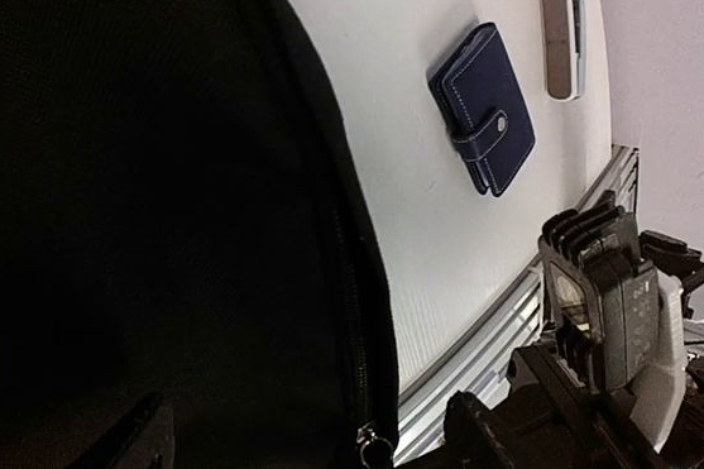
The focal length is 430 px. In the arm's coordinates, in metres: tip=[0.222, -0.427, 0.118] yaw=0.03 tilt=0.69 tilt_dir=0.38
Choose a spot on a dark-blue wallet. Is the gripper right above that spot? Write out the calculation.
Dark-blue wallet: at (484, 109)
Going straight down, the gripper lands at: (160, 269)
Gap right in the picture ≈ 0.205 m
Gap up in the picture ≈ 0.068 m
Picture right, in the arm's axes = (cos(yaw), sin(yaw)) = (cos(0.03), sin(0.03)) = (1.000, 0.030)
Picture up, in the arm's axes = (-sin(yaw), cos(yaw)) = (-0.030, 1.000)
Move = gap right · picture right + gap up · picture up = 0.205 · (1.000, 0.030) + 0.068 · (-0.030, 1.000) = (0.203, 0.074) m
Target = tip + move = (0.222, -0.427) + (0.203, 0.074) = (0.425, -0.353) m
Distance to move = √(0.203² + 0.074²) = 0.216 m
Lined up (within 0.02 m)? 0.216 ≥ 0.02, so no
